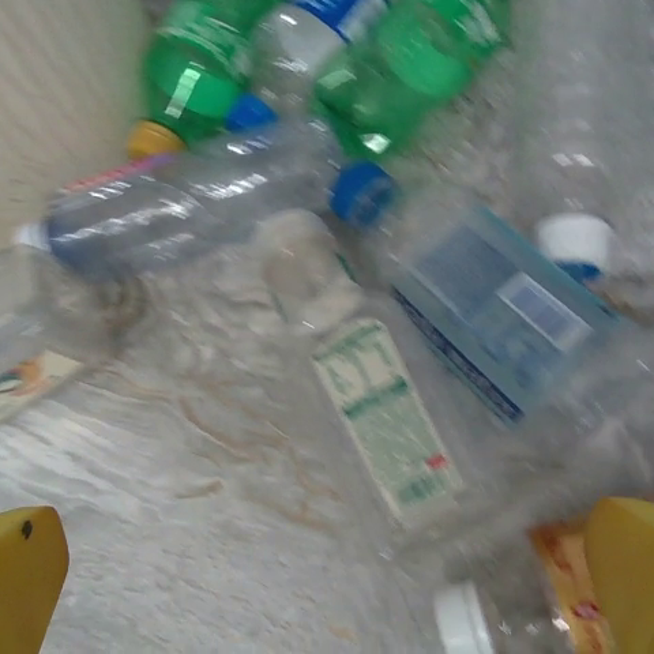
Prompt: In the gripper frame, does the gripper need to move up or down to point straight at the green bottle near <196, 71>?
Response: The gripper should go up.

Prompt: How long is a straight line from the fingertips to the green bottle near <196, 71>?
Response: Something like 283 mm.

